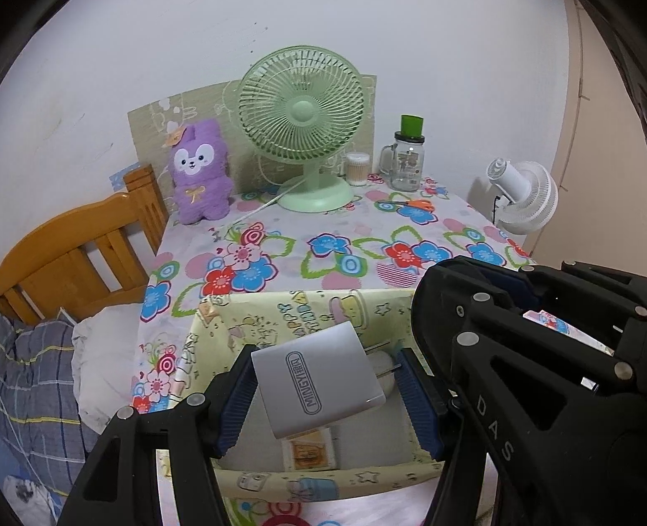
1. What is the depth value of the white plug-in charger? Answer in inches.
3.6 in
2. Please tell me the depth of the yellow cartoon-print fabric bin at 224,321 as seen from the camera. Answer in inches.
8.8 in
